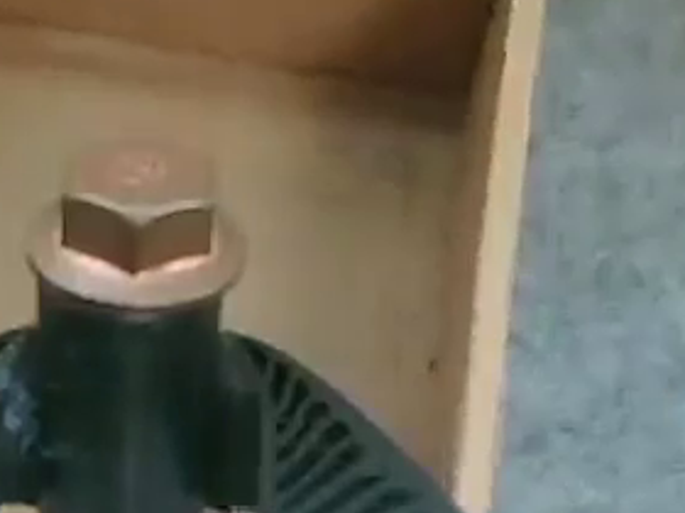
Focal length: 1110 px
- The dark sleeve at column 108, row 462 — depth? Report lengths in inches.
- about 4.5 inches
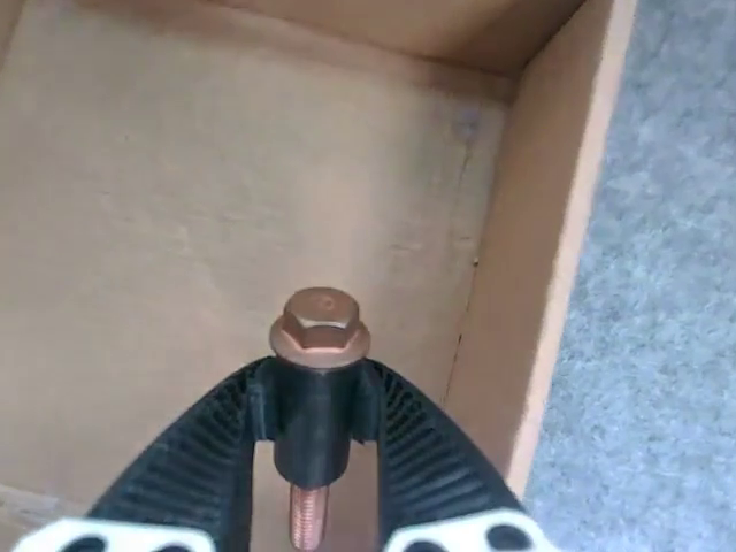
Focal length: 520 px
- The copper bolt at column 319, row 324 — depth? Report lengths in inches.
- about 4.2 inches
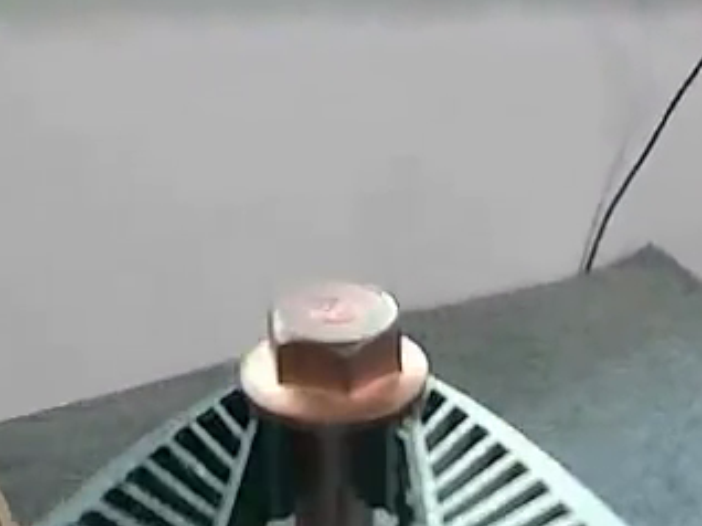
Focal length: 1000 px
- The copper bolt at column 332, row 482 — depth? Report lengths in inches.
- about 4.6 inches
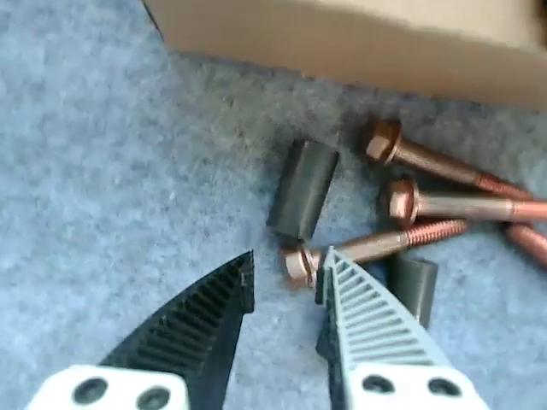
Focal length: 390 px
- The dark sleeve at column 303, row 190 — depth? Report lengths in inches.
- about 4.9 inches
